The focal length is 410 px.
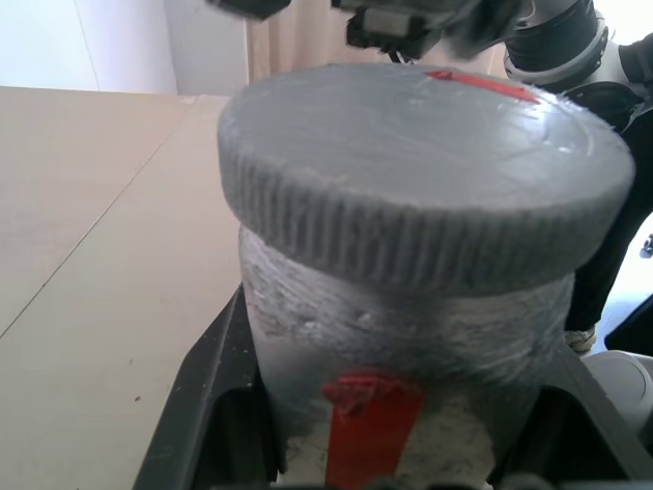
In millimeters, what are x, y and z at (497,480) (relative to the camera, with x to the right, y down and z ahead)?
(28, 39, 66)

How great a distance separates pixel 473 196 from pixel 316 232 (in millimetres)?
19

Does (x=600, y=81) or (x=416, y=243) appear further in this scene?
(x=600, y=81)

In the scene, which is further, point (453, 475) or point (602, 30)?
point (602, 30)

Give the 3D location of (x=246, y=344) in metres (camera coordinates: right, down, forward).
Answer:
(-0.013, 0.016, 0.066)

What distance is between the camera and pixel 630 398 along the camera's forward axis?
0.294m

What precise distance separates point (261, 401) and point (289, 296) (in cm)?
1.7

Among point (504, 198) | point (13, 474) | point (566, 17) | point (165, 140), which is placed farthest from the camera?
point (165, 140)

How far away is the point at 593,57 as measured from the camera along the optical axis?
26.7 cm

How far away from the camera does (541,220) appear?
4.7 cm

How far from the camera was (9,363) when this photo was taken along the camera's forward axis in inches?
9.35

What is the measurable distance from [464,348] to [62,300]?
301mm

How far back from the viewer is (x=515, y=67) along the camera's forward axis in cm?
28.4

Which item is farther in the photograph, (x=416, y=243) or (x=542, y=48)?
(x=542, y=48)

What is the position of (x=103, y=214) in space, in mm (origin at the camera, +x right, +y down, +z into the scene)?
(-202, -28, 367)

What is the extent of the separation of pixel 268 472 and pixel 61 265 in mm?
310

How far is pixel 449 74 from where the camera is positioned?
69 millimetres

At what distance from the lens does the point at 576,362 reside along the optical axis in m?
0.067

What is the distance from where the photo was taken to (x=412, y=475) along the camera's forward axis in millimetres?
64

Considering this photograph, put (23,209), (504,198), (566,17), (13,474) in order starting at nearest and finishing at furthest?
(504,198) < (13,474) < (566,17) < (23,209)

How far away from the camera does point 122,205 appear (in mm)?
381

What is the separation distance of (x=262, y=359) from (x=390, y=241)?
27 millimetres
